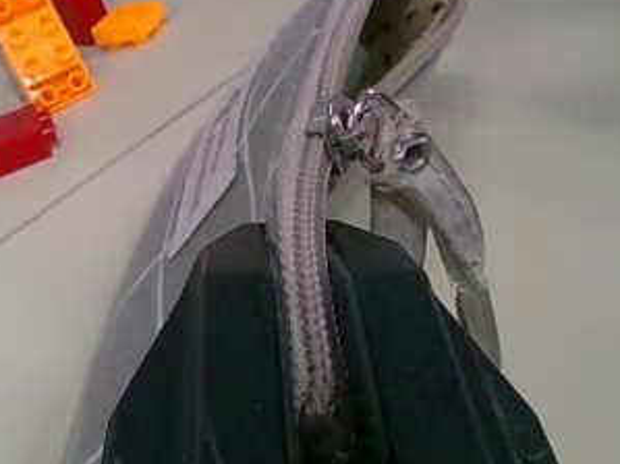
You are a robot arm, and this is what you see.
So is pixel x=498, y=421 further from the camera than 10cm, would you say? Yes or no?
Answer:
No
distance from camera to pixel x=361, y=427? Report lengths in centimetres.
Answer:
6.6cm
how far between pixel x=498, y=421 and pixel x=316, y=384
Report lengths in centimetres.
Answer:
1.5cm
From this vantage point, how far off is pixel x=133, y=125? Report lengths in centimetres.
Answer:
34.4cm
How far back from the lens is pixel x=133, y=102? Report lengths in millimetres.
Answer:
362mm
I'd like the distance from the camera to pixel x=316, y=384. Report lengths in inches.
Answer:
2.8in
